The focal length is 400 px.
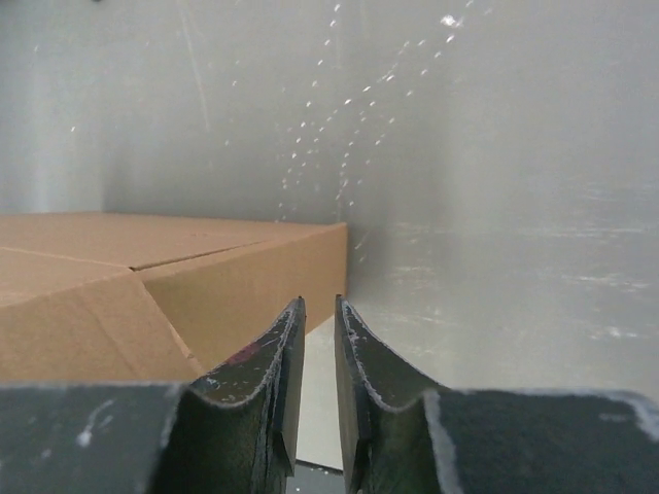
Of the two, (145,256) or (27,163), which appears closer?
(145,256)

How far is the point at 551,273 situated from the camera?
238 millimetres

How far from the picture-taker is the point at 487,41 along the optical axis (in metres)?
0.25

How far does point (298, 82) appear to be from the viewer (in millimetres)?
301

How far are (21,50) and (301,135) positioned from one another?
37.0 cm

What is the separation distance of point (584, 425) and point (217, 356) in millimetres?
148

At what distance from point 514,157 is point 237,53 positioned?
0.23 metres

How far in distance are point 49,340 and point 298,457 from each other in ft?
0.85

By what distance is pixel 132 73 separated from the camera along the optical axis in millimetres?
371

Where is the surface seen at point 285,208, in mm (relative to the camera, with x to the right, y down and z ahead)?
(-33, -32, 309)

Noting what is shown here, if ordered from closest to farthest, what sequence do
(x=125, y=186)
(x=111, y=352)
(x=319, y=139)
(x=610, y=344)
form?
(x=111, y=352), (x=610, y=344), (x=319, y=139), (x=125, y=186)

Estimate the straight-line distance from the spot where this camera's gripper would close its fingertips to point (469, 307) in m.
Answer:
0.14

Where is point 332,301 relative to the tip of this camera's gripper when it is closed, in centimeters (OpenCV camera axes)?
(0.5, 1.4, 12.2)

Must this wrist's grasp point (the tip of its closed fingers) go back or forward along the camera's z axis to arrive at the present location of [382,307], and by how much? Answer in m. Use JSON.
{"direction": "forward", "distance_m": 0.132}

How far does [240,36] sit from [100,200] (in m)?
0.21

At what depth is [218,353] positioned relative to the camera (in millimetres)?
162

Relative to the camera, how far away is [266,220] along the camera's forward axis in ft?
1.04

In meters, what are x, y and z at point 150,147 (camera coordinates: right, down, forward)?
(-0.162, -0.094, 0.364)

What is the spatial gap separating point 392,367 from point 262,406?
0.108 feet

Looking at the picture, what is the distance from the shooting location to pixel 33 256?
0.15m

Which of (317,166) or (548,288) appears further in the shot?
(317,166)

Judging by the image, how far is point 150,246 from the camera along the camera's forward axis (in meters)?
0.17

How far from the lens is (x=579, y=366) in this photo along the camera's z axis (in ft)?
0.77

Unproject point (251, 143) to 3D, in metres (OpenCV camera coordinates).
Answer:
(-0.062, -0.085, 0.320)

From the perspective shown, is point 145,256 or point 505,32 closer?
point 145,256

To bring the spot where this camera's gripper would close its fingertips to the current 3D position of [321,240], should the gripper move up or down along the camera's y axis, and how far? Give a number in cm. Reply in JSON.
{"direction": "up", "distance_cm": 2.6}

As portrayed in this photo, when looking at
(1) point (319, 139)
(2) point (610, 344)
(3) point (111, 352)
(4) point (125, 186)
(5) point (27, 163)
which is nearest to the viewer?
(3) point (111, 352)
